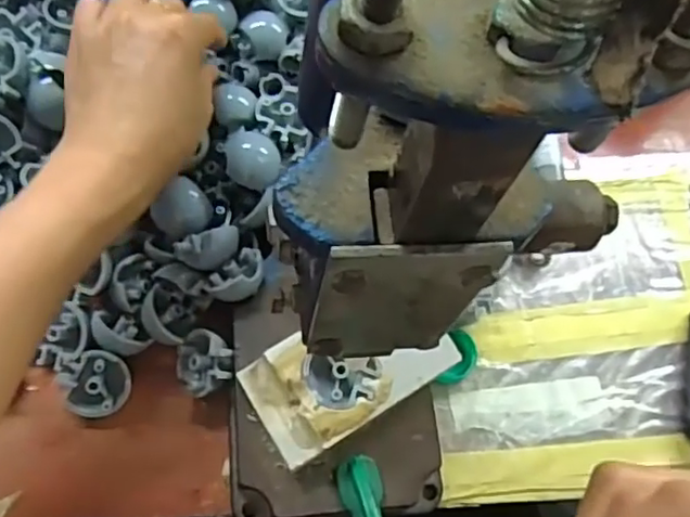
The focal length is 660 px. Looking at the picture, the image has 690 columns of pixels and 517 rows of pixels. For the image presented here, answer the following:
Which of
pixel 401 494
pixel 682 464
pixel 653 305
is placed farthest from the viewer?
pixel 653 305

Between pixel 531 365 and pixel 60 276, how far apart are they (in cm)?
28.1

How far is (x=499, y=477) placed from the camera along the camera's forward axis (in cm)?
39.2

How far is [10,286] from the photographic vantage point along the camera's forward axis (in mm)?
273

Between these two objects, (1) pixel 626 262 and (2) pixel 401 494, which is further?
(1) pixel 626 262

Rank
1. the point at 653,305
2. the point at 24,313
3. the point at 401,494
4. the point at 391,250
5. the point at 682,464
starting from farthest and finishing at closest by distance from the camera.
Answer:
the point at 653,305, the point at 682,464, the point at 401,494, the point at 24,313, the point at 391,250

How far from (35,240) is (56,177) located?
0.038 metres

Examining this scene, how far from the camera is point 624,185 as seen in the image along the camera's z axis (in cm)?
49.2

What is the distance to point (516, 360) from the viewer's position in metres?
0.421

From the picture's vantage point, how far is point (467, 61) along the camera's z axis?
0.400 ft

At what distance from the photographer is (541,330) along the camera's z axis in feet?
1.419

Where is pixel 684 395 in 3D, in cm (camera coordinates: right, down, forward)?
(21.4, 8.6, 42.6)

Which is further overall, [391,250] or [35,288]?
[35,288]

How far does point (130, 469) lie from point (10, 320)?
129 mm

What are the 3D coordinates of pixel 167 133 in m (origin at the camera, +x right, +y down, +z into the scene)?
(-0.088, -0.062, 0.324)

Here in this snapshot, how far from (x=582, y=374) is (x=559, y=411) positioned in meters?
0.030

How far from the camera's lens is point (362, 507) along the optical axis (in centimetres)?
33.1

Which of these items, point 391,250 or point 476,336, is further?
point 476,336

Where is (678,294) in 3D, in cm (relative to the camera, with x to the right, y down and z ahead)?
(22.8, 2.4, 45.9)

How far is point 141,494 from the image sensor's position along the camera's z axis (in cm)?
36.1

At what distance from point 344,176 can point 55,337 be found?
25.3 cm

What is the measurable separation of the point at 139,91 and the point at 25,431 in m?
0.201

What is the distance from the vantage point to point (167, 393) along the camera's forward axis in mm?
387
